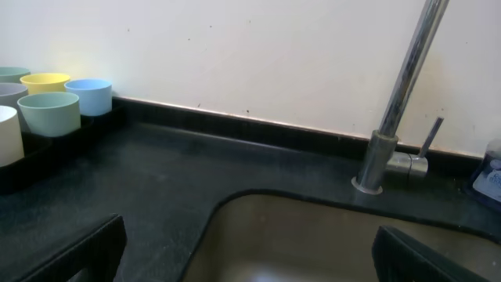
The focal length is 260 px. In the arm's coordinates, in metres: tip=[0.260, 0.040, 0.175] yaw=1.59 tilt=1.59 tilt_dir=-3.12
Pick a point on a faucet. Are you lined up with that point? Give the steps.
Faucet: at (395, 110)
Spot straight below the gripper: below the image
Gap right in the image: about 0.209 m
Gap up in the image: about 0.280 m
Image right, in the arm's axes = (cos(yaw), sin(yaw)) = (cos(1.59), sin(1.59)) = (-0.019, 1.000)
Image up, in the arm's axes = (-sin(yaw), cos(yaw)) = (-1.000, -0.019)
Move = gap right * image right + gap up * image up = 0.209 * (-0.019, 1.000) + 0.280 * (-1.000, -0.019) = (-0.284, 0.204) m
Target = tip + move = (0.260, 0.040) + (-0.284, 0.204) = (-0.024, 0.244) m
Length of the move = sqrt((-0.284)^2 + 0.204^2) = 0.350 m
Lined up (within 0.02 m)? 0.350 >= 0.02, so no
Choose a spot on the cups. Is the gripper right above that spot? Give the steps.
Cups: at (48, 112)
Spot straight below the gripper: below the image
Gap right in the image: about -0.303 m
Gap up in the image: about 0.280 m
Image right, in the arm's axes = (cos(yaw), sin(yaw)) = (cos(1.59), sin(1.59)) = (-0.019, 1.000)
Image up, in the arm's axes = (-sin(yaw), cos(yaw)) = (-1.000, -0.019)
Move = gap right * image right + gap up * image up = -0.303 * (-0.019, 1.000) + 0.280 * (-1.000, -0.019) = (-0.274, -0.308) m
Target = tip + move = (0.260, 0.040) + (-0.274, -0.308) = (-0.014, -0.268) m
Length of the move = sqrt((-0.274)^2 + (-0.308)^2) = 0.412 m
Lined up (within 0.02 m)? 0.412 >= 0.02, so no
